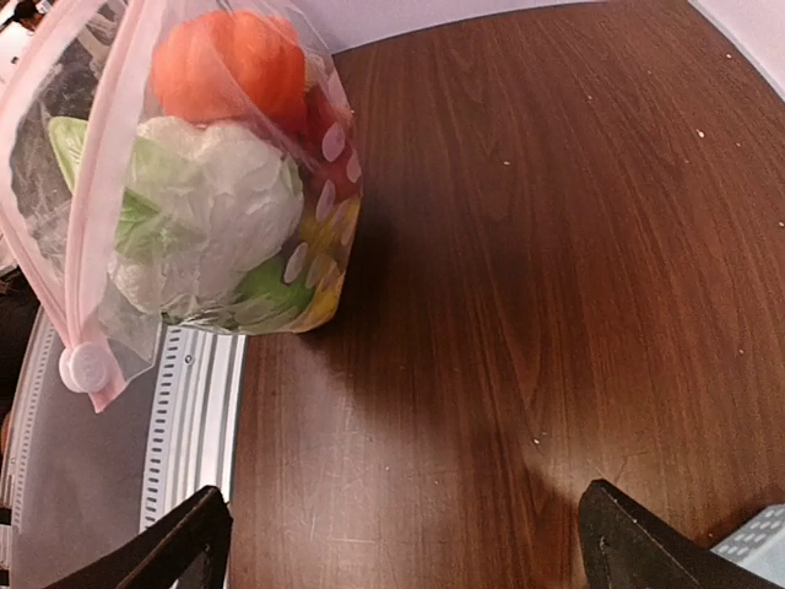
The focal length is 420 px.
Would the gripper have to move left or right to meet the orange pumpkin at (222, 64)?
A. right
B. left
B.

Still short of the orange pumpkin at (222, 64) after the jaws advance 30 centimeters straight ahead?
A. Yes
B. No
B.

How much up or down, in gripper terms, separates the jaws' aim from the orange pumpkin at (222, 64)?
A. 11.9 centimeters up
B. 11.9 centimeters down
A.

